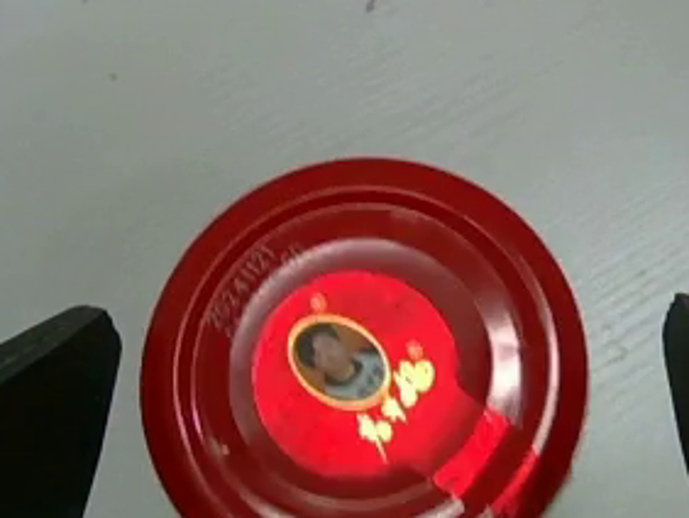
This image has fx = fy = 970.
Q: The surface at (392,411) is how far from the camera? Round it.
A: 14 centimetres
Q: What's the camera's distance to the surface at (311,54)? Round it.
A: 31 centimetres
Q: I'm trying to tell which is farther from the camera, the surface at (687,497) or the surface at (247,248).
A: the surface at (687,497)
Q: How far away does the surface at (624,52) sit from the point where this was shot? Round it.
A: 29 centimetres
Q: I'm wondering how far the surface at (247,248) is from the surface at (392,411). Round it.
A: 3 centimetres
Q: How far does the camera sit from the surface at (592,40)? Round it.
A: 30 centimetres
